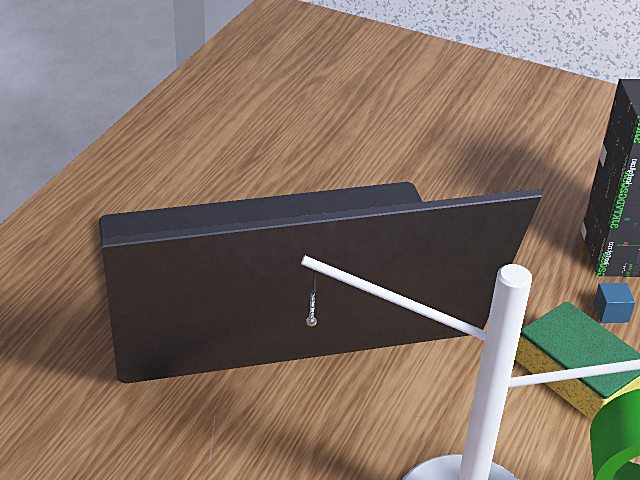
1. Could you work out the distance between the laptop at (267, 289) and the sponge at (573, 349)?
28.6 cm
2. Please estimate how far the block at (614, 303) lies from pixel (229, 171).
44.3 cm
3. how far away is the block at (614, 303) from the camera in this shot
103.7 cm
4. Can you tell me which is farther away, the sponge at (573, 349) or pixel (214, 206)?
pixel (214, 206)
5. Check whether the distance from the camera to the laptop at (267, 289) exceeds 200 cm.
no
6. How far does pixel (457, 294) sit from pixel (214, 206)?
31.0 cm
